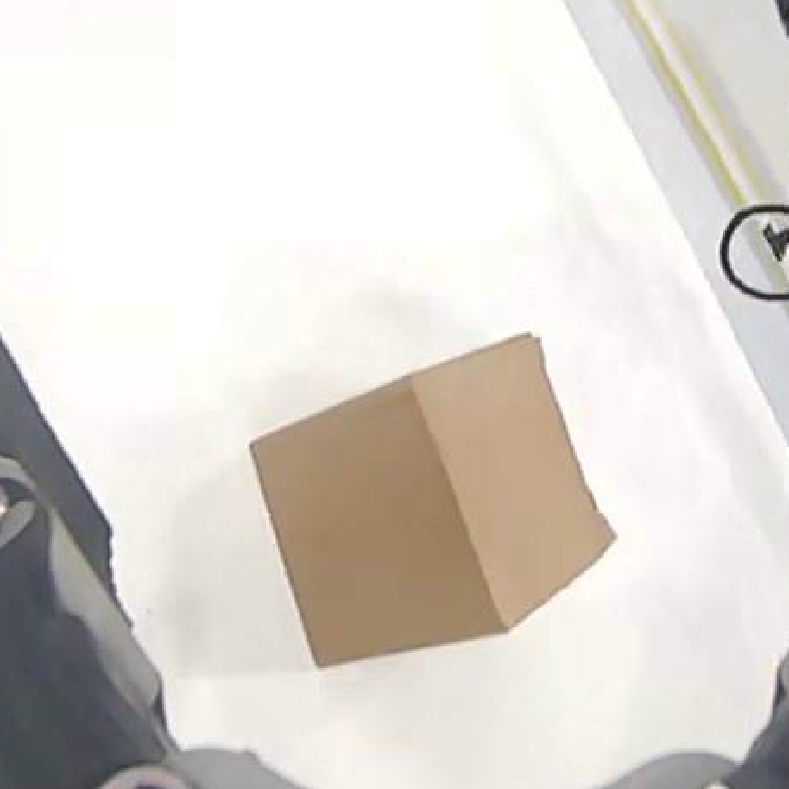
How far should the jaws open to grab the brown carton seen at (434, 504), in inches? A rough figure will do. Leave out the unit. 4
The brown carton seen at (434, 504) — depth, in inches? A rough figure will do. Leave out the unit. 10
